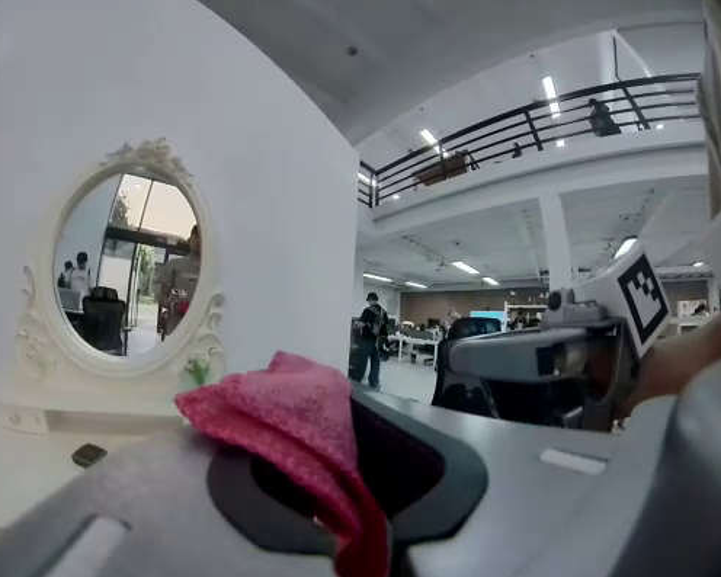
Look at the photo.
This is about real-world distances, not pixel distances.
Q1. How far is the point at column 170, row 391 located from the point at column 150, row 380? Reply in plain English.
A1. The Euclidean distance from the point at column 170, row 391 to the point at column 150, row 380 measures 73 millimeters.

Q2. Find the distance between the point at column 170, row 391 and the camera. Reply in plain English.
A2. From the viewpoint of this photo, the point at column 170, row 391 is 481 millimeters away.

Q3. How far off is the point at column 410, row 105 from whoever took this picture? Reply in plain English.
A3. The scene depth at the point at column 410, row 105 is 3471 millimeters.

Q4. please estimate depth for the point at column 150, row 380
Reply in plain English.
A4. The scene depth at the point at column 150, row 380 is 456 millimeters.

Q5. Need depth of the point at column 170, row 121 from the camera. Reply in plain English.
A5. The z-distance from the camera to the point at column 170, row 121 is 490 millimeters.

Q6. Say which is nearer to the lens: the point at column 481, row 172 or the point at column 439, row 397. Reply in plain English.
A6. In the comparison between the point at column 481, row 172 and the point at column 439, row 397, the closer to the camera is the point at column 439, row 397.

